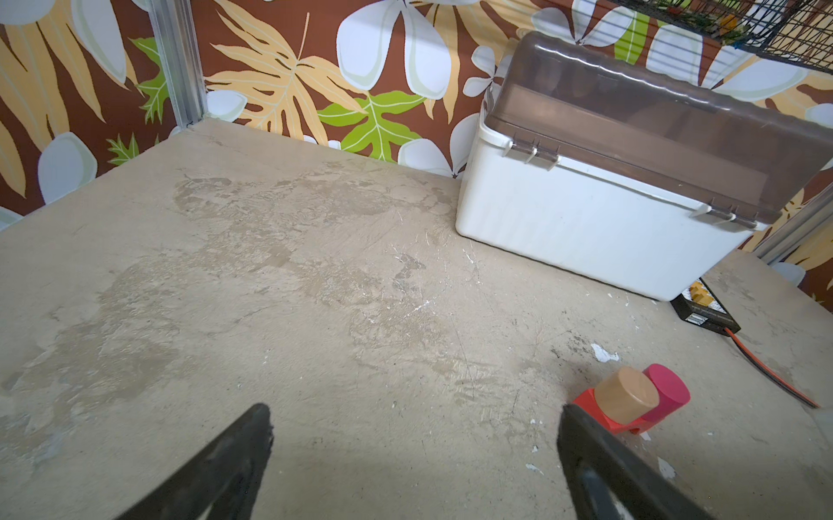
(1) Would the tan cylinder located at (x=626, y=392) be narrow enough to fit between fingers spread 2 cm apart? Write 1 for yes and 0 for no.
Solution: 0
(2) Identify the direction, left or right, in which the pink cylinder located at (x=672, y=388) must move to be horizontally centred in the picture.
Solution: left
